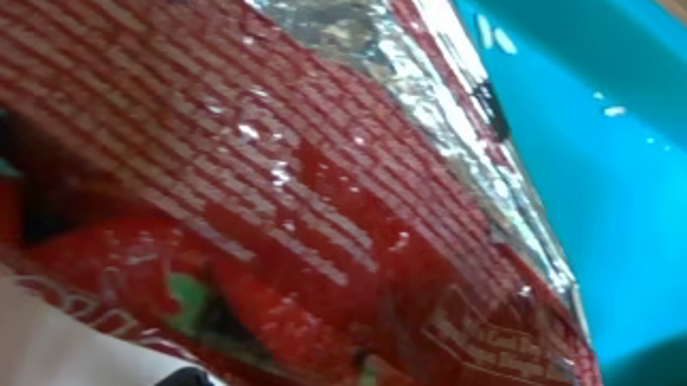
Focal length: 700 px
the point at (306, 205) distance from lens: 0.08 m.
the point at (109, 361) camera distance: 0.12 m.
depth at the point at (425, 184): 0.09 m.
